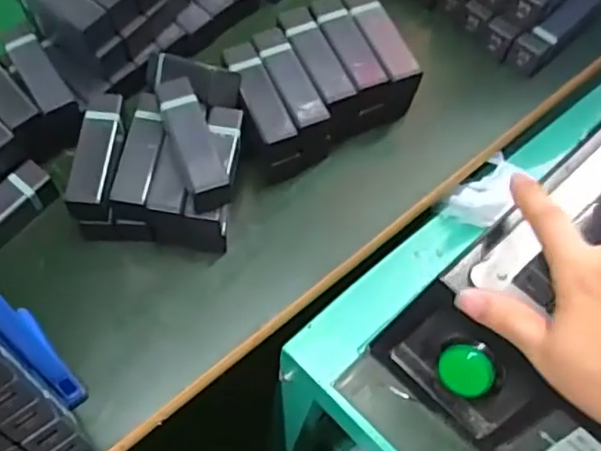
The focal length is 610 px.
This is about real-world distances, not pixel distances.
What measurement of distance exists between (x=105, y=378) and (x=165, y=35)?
0.28 m

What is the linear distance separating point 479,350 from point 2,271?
33.8 centimetres

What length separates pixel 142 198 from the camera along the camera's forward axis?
0.40 m

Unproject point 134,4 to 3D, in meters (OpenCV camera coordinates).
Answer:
(-0.127, -0.161, 0.462)

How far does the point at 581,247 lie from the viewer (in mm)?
357

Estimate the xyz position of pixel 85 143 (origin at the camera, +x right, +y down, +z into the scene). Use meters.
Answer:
(-0.153, -0.056, 0.422)

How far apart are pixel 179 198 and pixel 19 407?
0.17m

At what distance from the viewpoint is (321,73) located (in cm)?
46.2

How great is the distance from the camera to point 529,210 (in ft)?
1.27

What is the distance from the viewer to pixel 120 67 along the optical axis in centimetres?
48.8

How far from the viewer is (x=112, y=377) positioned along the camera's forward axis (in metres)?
0.39

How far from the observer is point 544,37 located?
0.53 metres

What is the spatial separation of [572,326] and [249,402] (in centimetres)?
49.5

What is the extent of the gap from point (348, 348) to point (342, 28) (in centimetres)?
23.9

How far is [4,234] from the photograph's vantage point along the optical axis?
0.42m

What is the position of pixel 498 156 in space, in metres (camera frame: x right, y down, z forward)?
(0.149, -0.049, 0.508)

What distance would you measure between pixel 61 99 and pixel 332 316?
0.26 meters

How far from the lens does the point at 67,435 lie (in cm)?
32.6
